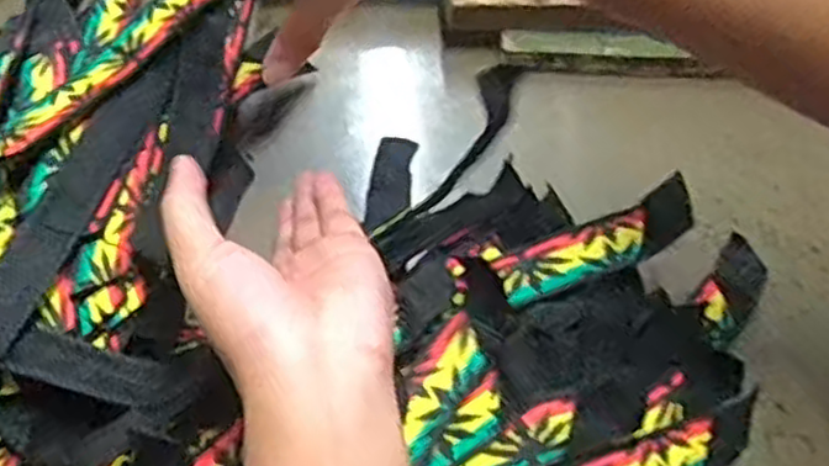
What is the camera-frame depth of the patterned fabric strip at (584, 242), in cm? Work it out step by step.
Edges: (503, 290), (690, 201)
Actual span across the line of sight ~ 9.3 cm
Span in pixels = sqrt((690 - 503)**2 + (290 - 201)**2) = 207 px
Focal length ~ 850 px
Distance = focal length * actual span / span in pixels = 850 * 9.3 / 207 = 38.2 cm
